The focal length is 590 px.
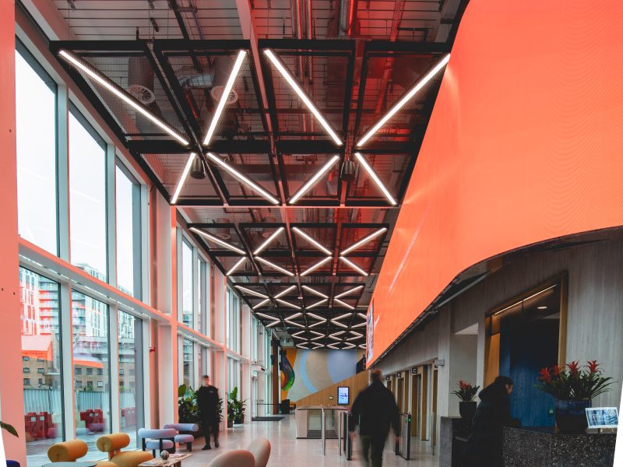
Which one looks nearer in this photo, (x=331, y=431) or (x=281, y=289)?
(x=331, y=431)

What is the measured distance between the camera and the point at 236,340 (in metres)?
23.7

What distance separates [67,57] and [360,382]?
29.6 meters

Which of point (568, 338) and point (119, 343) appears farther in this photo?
point (119, 343)

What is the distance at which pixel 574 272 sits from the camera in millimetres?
5214

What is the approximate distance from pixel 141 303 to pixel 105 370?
4.76 feet

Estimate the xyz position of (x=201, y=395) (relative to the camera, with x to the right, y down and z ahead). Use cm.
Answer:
(-252, 371, 1354)

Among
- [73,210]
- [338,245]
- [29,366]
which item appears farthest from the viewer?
[338,245]

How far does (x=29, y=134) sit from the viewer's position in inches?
258

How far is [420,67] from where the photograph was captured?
6892 mm

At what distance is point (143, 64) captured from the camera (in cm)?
683

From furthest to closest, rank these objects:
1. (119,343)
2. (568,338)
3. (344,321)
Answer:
(344,321)
(119,343)
(568,338)

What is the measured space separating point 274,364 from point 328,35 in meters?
35.7

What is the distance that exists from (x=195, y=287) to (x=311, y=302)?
323 inches

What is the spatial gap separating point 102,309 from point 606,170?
7630mm

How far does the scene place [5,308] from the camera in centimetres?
510

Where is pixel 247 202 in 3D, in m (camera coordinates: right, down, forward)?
(-1.18, -0.57, 10.92)

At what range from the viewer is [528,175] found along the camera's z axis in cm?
418

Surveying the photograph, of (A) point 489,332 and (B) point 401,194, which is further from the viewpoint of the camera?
(B) point 401,194

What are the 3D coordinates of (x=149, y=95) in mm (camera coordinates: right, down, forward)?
(-2059, -1761, 7558)

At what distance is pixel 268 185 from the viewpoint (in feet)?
37.3

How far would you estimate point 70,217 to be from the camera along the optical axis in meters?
7.65

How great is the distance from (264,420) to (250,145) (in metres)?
21.4
